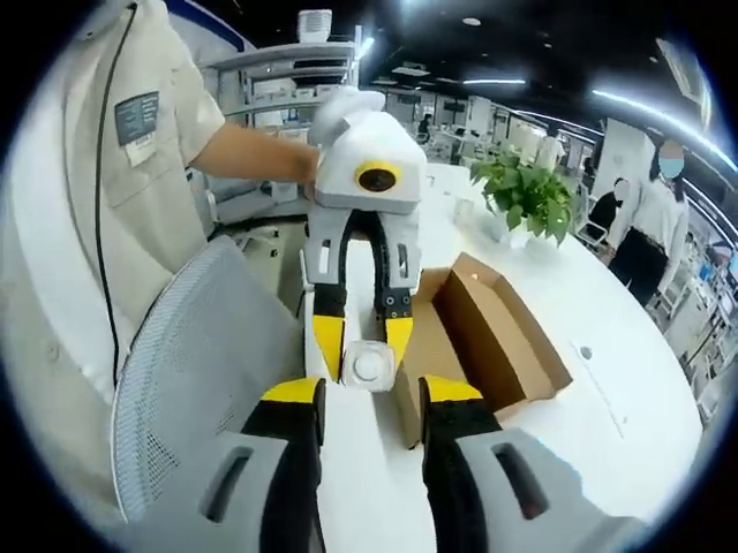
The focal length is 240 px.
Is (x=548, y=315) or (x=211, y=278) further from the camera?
(x=548, y=315)

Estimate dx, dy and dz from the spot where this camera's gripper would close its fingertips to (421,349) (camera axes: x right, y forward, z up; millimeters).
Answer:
(79, 279, -81)

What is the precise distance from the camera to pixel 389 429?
0.294m

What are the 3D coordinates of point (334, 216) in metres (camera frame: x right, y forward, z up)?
(-0.026, 0.174, 0.041)

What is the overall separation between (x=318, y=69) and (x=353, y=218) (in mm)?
3582

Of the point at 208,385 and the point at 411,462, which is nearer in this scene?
the point at 208,385

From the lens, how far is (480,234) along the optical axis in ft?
2.552

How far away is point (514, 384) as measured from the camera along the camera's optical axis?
0.265 meters

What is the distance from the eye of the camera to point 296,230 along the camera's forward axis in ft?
7.508

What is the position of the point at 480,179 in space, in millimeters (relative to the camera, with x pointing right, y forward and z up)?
(358, 693, 304)

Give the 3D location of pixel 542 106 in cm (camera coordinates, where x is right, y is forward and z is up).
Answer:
(391.1, 346.6, 376.9)

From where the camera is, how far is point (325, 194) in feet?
0.512

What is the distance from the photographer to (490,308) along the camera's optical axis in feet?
1.355

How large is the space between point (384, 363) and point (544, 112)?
6509 millimetres

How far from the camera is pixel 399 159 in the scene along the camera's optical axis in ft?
0.415

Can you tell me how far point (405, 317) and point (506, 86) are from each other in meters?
6.192

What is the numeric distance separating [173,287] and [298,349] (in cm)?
25.5

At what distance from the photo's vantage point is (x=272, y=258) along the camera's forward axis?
1909 mm

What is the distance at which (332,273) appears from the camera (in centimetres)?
16.5

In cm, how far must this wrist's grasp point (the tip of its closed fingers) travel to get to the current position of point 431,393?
4.4

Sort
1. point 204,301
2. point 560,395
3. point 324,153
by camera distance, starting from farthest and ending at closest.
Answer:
point 560,395 > point 204,301 > point 324,153

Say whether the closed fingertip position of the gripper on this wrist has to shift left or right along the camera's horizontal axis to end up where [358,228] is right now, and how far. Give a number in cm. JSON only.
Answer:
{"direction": "left", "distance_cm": 2.1}

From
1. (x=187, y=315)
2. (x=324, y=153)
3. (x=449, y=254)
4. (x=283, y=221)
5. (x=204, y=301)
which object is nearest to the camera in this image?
(x=324, y=153)

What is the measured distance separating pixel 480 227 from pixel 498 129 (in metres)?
5.776

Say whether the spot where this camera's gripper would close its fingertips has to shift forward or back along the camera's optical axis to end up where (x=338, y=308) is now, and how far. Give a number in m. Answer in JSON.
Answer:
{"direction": "forward", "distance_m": 0.032}

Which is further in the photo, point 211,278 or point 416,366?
point 416,366

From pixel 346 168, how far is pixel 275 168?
6.85 inches
